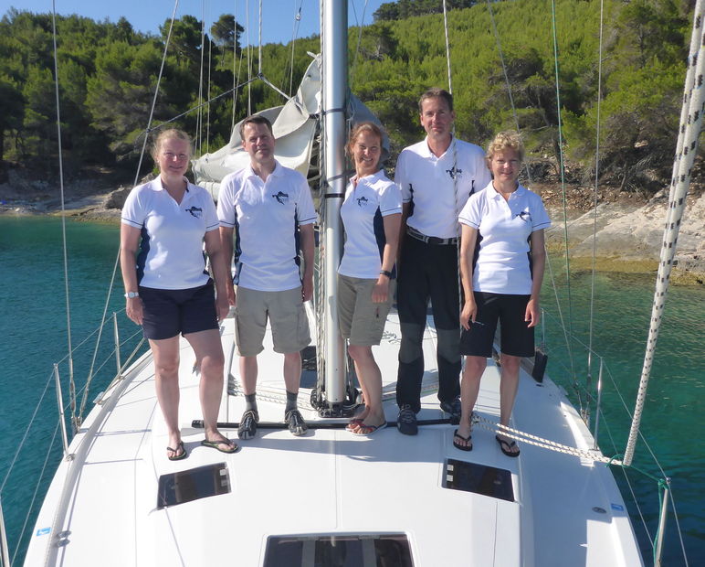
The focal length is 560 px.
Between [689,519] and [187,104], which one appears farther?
[187,104]

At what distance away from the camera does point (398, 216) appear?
288 cm

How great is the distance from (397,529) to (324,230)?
163 centimetres

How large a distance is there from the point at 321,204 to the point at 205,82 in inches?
1135

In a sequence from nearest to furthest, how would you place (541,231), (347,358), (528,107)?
1. (541,231)
2. (347,358)
3. (528,107)

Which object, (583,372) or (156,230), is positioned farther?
(583,372)

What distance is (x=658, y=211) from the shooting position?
15445 millimetres

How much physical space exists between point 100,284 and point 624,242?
13154 mm

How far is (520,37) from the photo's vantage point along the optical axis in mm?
23344

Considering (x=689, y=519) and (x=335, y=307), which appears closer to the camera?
(x=335, y=307)

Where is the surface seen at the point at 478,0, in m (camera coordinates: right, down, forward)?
(9.91, -22.31, 44.31)

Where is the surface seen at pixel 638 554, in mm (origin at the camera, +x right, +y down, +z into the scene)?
(1303, 1232, 2555)

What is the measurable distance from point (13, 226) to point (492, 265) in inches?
1079

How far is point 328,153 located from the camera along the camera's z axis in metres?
3.20

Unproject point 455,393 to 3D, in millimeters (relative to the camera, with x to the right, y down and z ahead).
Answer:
(627, 671, 3424)

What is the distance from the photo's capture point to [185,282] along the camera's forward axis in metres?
2.80

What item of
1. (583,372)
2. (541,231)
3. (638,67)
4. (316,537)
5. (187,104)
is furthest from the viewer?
(187,104)

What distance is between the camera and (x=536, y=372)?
4344mm

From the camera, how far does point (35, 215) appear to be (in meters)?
28.9

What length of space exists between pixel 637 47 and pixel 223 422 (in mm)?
18280

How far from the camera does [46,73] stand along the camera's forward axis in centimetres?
3238

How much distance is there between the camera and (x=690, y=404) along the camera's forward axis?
622cm

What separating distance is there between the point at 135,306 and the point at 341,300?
1.06 m
